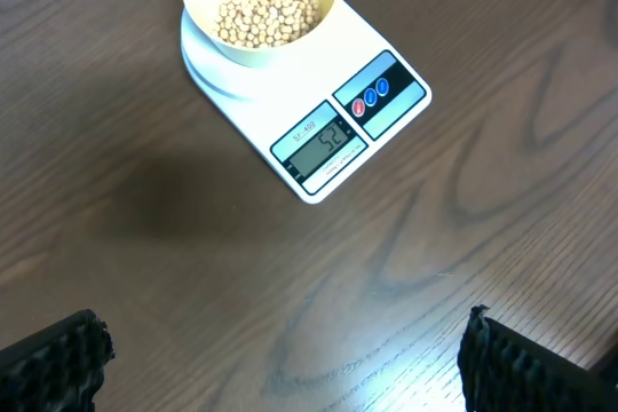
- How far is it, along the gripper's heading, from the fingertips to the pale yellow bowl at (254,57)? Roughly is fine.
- 9 inches
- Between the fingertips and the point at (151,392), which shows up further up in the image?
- the fingertips
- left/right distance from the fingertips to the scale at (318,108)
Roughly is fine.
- right: 1 inch
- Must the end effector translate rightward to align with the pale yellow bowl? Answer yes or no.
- no
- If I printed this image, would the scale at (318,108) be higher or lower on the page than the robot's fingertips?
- higher
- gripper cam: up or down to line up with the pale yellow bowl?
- up
